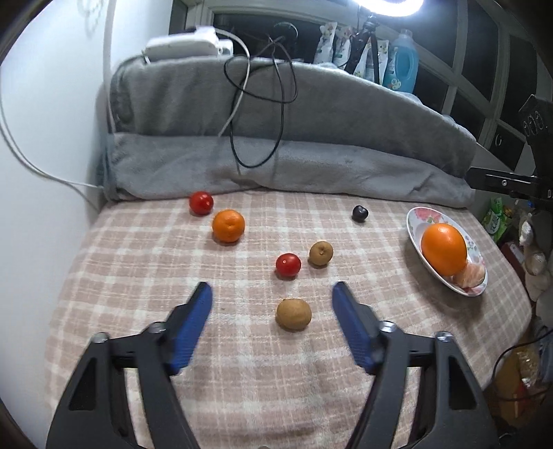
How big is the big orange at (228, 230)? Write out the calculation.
Real size ≈ 3.6 cm
Edges: (228, 209), (228, 242)
Size in the image = 242 - 209 = 33 px
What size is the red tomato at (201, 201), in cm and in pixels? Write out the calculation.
Real size ≈ 3.0 cm
Edges: (201, 191), (201, 215)
Size in the image = 215 - 191 = 24 px
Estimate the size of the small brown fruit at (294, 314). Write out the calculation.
Real size ≈ 2.9 cm
Edges: (275, 314), (311, 314)
Size in the image = 311 - 275 = 36 px
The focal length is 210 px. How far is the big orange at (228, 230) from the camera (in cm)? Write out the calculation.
Distance = focal length × real size / size in the image = 210 × 3.6 / 33 = 22.9 cm
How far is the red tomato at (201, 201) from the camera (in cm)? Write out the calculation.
Distance = focal length × real size / size in the image = 210 × 3.0 / 24 = 26.2 cm
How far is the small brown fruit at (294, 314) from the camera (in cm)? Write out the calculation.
Distance = focal length × real size / size in the image = 210 × 2.9 / 36 = 16.9 cm
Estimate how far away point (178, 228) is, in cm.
24.2
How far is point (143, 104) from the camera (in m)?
0.240
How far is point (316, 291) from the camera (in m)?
0.204
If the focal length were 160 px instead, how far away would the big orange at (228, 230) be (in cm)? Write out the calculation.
Distance = focal length × real size / size in the image = 160 × 3.6 / 33 = 17.5 cm
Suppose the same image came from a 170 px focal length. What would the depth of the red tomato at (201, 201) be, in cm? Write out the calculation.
Distance = focal length × real size / size in the image = 170 × 3.0 / 24 = 21.2 cm
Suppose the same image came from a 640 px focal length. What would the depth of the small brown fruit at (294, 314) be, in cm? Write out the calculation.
Distance = focal length × real size / size in the image = 640 × 2.9 / 36 = 51.6 cm
